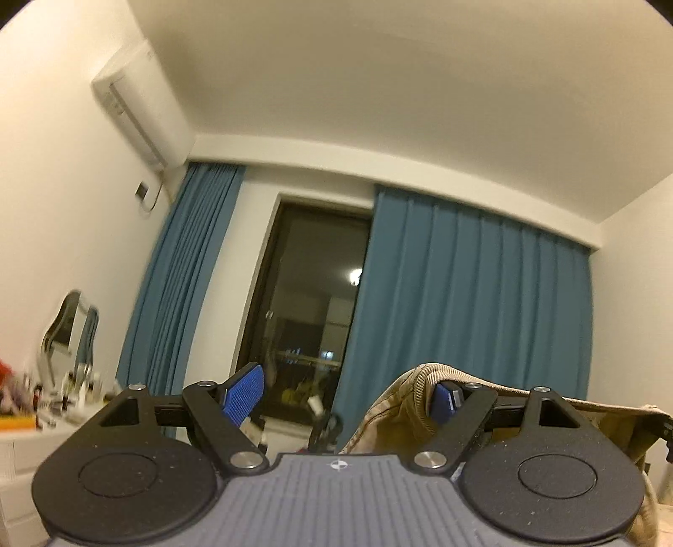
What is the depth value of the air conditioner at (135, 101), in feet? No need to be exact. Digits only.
4
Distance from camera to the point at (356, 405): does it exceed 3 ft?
Yes.
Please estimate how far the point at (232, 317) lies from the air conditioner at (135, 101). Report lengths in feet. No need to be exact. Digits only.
5
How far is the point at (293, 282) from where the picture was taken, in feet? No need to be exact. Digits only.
7
